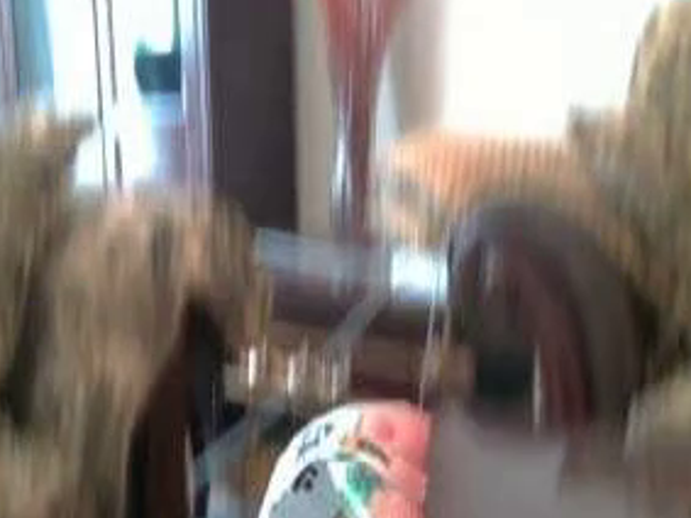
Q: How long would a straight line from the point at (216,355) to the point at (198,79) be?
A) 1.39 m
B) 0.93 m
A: A)
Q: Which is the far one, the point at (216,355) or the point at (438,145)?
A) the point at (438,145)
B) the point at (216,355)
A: A)
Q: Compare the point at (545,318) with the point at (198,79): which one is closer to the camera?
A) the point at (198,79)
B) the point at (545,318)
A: B)
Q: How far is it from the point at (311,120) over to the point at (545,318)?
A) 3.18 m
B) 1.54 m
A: B)
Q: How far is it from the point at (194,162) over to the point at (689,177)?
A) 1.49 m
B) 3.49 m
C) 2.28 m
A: A)
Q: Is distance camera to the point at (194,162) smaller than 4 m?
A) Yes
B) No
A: A)
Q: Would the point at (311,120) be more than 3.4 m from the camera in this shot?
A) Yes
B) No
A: B)
